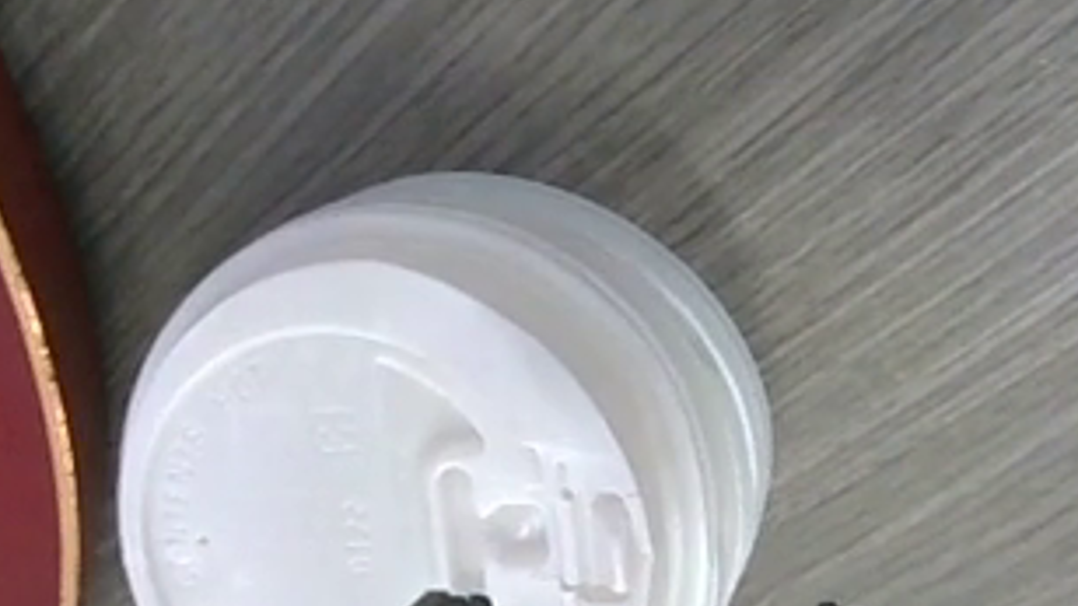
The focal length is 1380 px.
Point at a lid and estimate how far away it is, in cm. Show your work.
Pixel: (351, 439)
Edges: (123, 450), (644, 588)
Apparent size = √((644 − 123)² + (588 − 450)²) = 539 px
Physical size ≈ 7.4 cm
Distance from the camera = focal length × physical size ÷ apparent size = 1380 × 7.4 ÷ 539 = 18.9 cm
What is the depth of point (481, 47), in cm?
19.5
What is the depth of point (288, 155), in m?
0.209
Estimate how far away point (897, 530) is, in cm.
22.6
